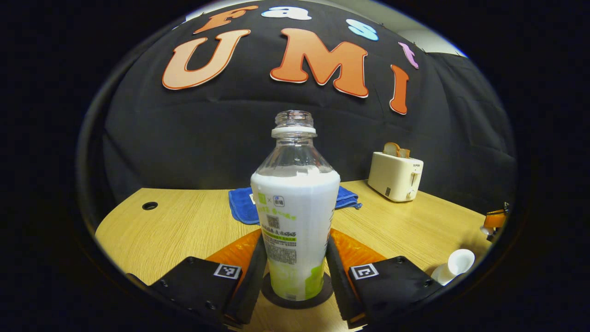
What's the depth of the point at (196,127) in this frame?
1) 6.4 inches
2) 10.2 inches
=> 1) 6.4 inches
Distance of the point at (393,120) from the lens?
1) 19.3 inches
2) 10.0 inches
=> 2) 10.0 inches
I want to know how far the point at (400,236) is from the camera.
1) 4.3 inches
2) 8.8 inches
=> 1) 4.3 inches
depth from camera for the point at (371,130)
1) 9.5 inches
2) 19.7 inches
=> 1) 9.5 inches
